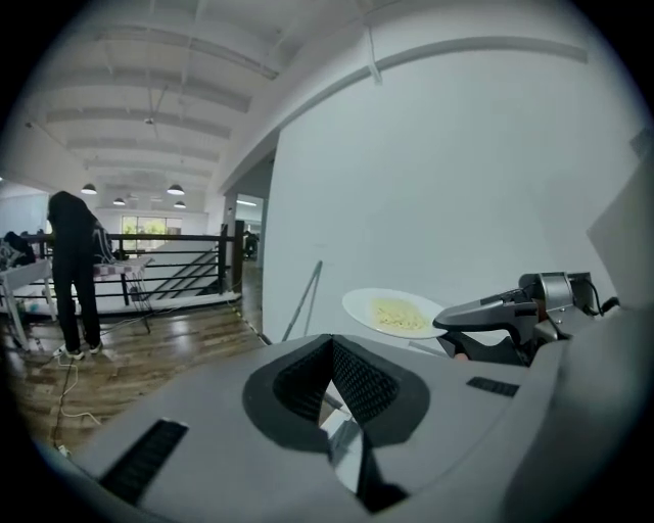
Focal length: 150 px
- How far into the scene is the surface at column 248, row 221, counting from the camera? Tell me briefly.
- Around 13.3 feet.
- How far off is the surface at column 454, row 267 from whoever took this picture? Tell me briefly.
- It's roughly 1.4 feet from the lens.
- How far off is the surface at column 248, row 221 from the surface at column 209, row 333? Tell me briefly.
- I'd say 11.3 feet.
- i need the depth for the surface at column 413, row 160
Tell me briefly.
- Around 1.7 feet.
